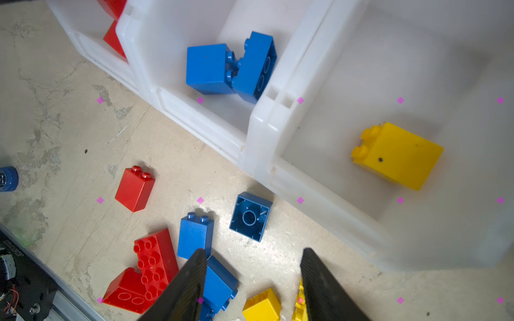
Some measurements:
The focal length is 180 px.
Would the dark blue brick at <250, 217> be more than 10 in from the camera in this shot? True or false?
False.
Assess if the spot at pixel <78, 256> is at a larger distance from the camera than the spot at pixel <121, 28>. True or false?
True.
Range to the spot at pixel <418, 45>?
5.8 in.
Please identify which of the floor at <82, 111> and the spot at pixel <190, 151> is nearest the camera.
The spot at pixel <190, 151>.
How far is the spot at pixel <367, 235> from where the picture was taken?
4.9 in.
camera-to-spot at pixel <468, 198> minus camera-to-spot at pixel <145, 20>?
-1.3 in.
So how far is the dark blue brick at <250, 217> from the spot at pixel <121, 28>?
6.9 in.
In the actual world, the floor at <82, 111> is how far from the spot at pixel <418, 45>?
15.2 in.
